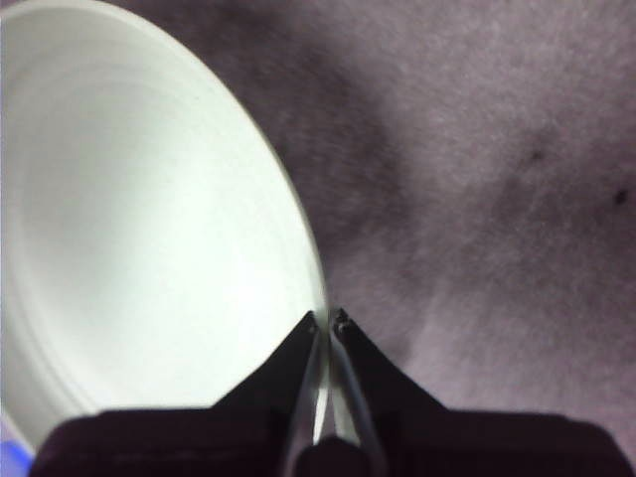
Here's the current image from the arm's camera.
From the camera, how far is pixel [580, 138], in inches? No need to be exact. Number only.
5

depth of pixel [44, 115]
Answer in inches. No need to be exact. Number only.
7

I'd like the distance from the camera to pixel [221, 110]. Answer in inches. No need to be exact. Number only.
6

